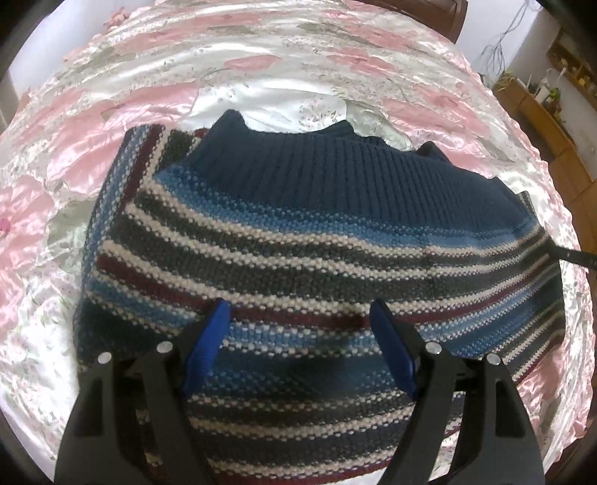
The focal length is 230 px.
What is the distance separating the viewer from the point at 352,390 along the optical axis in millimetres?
113

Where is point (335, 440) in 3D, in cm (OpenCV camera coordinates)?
(2.1, 11.4, 9.6)

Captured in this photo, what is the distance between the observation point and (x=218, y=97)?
0.653 ft

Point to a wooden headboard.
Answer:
[428, 11]

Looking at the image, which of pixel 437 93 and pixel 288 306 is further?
pixel 437 93

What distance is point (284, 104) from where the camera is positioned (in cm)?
21.2

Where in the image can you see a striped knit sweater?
[317, 238]

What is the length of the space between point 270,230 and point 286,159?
2.41 inches

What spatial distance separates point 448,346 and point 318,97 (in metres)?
0.28

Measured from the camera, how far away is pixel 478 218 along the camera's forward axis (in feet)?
0.62

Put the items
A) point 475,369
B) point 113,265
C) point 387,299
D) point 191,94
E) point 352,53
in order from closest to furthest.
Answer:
point 475,369
point 113,265
point 387,299
point 191,94
point 352,53

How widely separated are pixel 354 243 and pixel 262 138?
11.2 centimetres

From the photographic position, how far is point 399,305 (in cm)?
13.4

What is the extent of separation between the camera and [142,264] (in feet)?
0.35

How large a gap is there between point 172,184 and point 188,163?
0.060 ft

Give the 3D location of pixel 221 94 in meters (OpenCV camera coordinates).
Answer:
(-0.086, -0.166, 0.201)

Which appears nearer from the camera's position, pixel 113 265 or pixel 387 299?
pixel 113 265

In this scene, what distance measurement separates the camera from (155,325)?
9.8cm

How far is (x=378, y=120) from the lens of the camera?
241 mm
